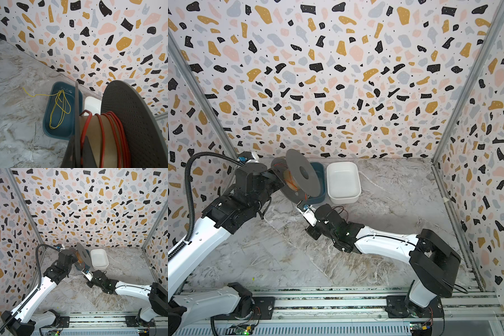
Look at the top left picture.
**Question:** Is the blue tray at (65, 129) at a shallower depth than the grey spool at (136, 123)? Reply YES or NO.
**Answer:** NO

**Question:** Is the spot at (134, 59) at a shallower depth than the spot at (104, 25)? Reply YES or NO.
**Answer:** NO

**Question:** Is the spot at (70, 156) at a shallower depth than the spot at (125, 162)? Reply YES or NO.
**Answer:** YES

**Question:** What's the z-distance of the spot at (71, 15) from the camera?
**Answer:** 40.0 centimeters

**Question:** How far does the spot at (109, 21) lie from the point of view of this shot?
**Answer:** 40.1 centimeters

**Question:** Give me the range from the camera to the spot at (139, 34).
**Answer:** 42.1 centimeters

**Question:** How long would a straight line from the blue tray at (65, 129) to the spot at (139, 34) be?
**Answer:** 50.5 centimeters

